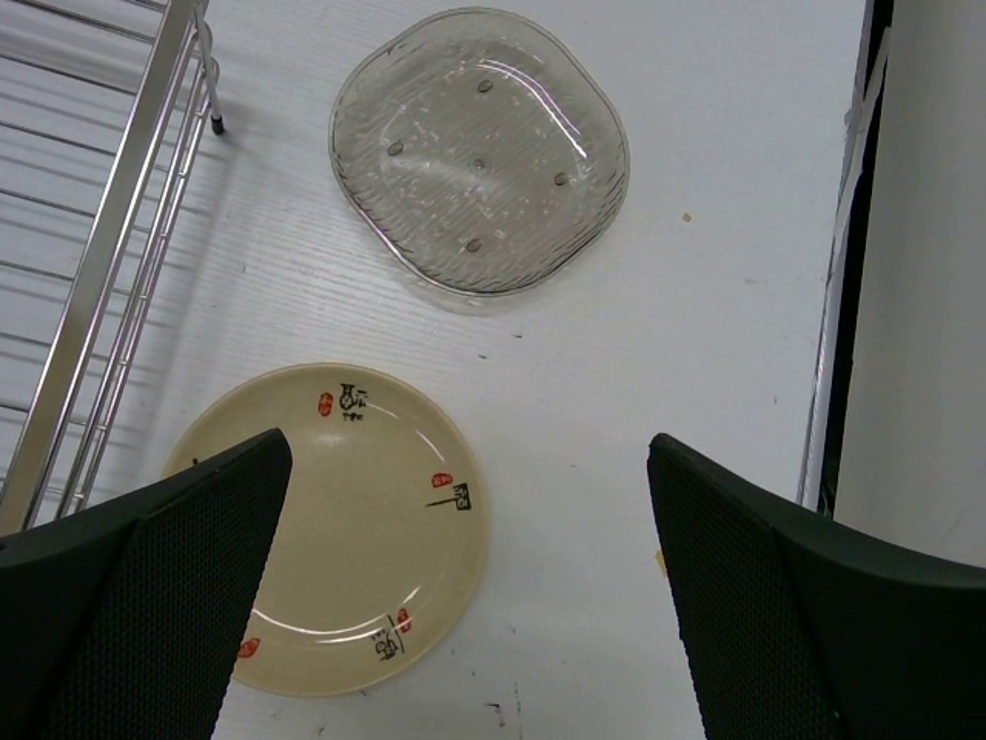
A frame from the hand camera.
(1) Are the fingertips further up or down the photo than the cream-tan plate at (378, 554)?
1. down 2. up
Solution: 2
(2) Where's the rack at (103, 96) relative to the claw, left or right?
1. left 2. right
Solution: 1
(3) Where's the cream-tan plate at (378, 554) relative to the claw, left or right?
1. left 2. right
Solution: 1
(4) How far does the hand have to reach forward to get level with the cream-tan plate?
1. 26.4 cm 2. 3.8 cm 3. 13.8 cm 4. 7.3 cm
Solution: 2
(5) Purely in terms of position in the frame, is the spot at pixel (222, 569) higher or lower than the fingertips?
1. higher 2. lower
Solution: 2
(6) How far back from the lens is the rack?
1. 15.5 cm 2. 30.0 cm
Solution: 2
